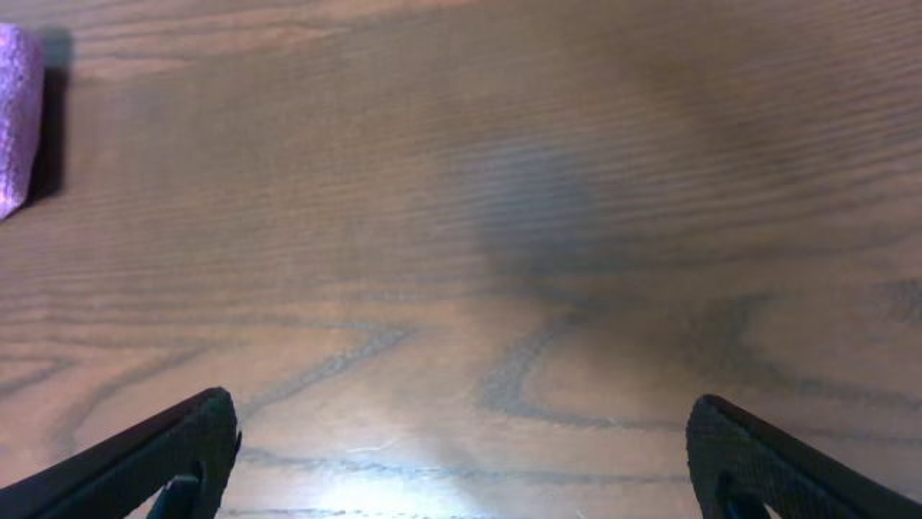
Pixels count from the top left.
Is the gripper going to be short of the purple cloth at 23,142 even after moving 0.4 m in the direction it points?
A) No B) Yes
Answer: A
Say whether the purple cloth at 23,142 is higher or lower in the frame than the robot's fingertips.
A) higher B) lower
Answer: A
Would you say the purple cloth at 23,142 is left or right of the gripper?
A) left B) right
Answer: A
